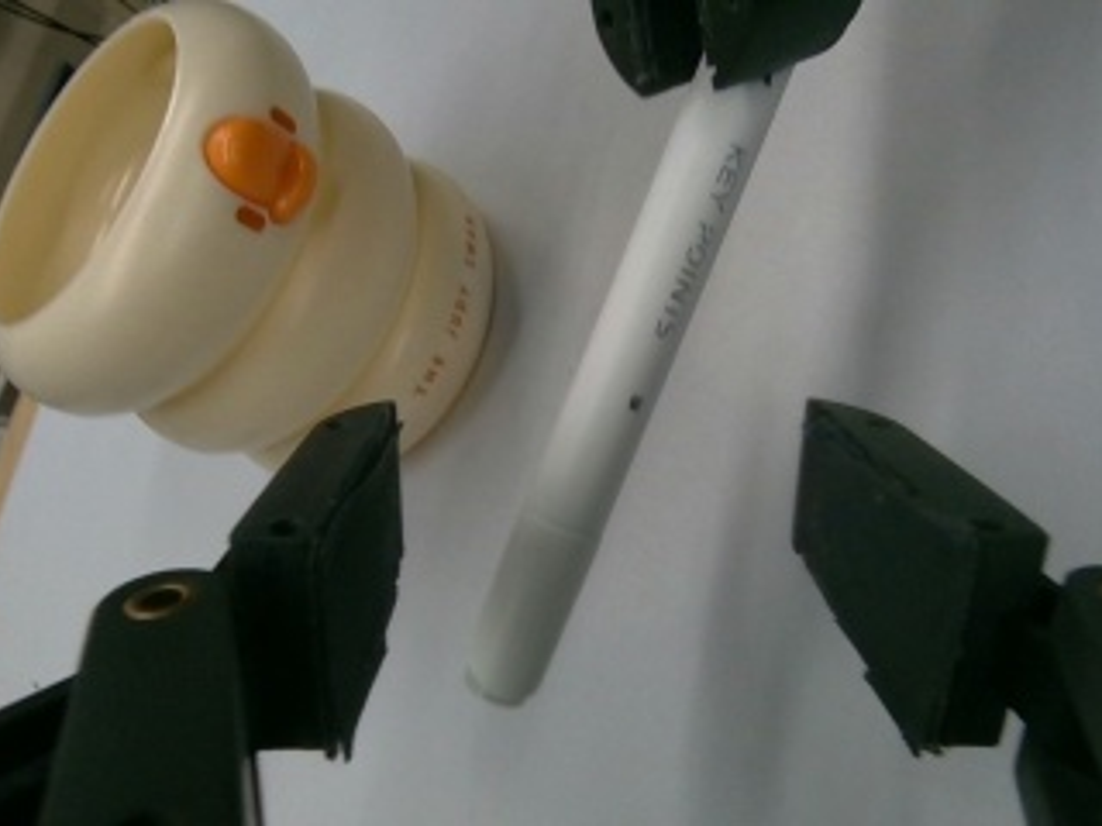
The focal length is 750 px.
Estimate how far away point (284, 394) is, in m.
0.174
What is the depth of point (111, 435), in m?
0.330
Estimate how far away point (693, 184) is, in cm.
10.7
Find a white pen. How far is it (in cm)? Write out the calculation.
Location: (724, 122)
Opposite edges: (582, 362), (656, 391)
Size in the image = sqrt((656 - 582)^2 + (391 - 362)^2) = 79 px
Real size ≈ 1.1 cm
Depth = focal length * real size / size in the image = 750 * 1.1 / 79 = 10.4 cm
